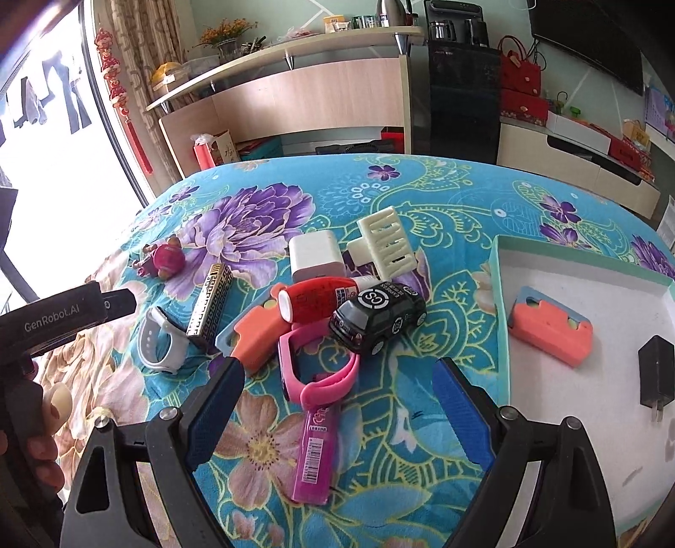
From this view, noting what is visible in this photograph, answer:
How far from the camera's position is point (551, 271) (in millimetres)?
176

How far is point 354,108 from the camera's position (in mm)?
1133

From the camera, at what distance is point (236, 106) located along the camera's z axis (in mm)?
1237

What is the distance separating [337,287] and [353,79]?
1357mm

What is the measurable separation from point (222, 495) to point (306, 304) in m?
0.137

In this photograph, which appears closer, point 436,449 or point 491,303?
point 436,449

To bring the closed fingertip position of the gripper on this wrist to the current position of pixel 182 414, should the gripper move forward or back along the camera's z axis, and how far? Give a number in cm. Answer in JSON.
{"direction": "back", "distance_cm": 6.2}

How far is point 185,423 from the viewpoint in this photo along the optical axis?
64 mm

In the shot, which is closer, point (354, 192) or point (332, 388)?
point (332, 388)

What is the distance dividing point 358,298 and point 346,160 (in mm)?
289

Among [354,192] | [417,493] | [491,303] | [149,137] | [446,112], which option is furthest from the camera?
[149,137]

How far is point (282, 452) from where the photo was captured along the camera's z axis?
0.129 metres

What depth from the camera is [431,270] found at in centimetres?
20.8

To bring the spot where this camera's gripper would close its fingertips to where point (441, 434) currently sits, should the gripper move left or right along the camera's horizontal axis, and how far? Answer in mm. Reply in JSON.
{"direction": "right", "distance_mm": 59}

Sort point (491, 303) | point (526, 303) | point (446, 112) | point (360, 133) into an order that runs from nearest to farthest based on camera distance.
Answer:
point (526, 303)
point (491, 303)
point (446, 112)
point (360, 133)

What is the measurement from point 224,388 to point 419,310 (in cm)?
13.0

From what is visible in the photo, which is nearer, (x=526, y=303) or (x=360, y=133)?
(x=526, y=303)

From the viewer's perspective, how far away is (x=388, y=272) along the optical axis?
0.608ft

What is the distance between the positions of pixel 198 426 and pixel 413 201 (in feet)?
0.916

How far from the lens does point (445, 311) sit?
180 millimetres

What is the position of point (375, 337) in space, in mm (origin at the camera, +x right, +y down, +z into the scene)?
(22, 27, 144)

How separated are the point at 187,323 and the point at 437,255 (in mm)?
233

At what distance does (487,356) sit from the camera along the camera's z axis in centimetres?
14.8

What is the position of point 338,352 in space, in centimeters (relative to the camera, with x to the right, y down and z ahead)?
(0.2, 4.2, 17.2)

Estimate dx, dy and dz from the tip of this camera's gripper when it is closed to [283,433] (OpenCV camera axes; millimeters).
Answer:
(-33, 50, 8)

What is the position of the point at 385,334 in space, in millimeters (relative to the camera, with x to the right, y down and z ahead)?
(29, 26, 150)

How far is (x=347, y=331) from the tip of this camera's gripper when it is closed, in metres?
0.021
